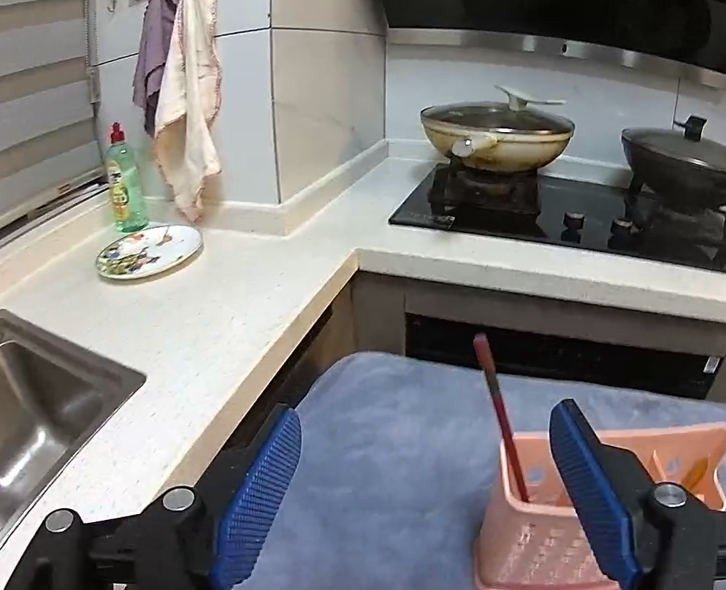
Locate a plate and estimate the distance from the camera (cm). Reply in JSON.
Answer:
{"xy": [150, 250], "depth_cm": 74.2}

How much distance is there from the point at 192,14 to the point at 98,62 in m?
0.320

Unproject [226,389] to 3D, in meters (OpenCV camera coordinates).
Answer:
(-0.146, 0.099, 0.455)

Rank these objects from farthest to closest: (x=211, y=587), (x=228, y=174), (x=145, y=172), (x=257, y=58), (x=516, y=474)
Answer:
(x=145, y=172) > (x=228, y=174) > (x=257, y=58) > (x=516, y=474) > (x=211, y=587)

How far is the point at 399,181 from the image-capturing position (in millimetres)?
1045

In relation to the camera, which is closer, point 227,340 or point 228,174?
point 227,340

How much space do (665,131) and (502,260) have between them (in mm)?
500

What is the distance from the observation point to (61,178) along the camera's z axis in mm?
771

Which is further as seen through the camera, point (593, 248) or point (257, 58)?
point (593, 248)

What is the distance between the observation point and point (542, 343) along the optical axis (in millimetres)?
727

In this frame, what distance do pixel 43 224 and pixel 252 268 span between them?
498 mm

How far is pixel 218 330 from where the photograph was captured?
0.548 meters

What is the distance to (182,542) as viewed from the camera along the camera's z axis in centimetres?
6.8

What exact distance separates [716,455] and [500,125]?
26.18 inches

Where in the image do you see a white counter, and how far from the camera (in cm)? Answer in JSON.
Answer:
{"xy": [217, 325], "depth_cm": 55.8}

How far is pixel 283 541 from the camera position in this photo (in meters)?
0.359

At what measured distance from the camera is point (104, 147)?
844 mm

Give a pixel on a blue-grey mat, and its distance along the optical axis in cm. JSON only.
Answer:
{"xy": [407, 471], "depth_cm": 42.6}

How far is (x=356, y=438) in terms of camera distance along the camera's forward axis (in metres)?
0.466

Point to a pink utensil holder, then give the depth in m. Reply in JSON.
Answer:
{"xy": [548, 548], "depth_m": 0.251}

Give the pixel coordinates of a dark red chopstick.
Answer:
(497, 412)

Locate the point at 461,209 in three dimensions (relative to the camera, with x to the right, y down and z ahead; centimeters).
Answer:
(19.3, -16.8, 86.0)
